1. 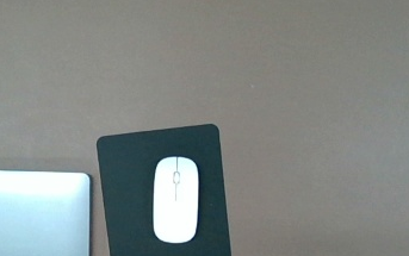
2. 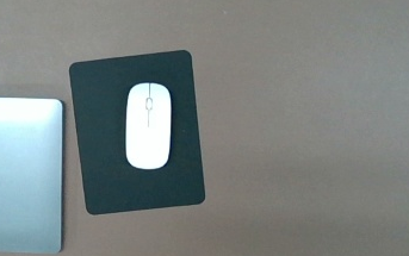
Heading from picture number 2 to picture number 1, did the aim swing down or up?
Up
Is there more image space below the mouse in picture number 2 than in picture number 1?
Yes
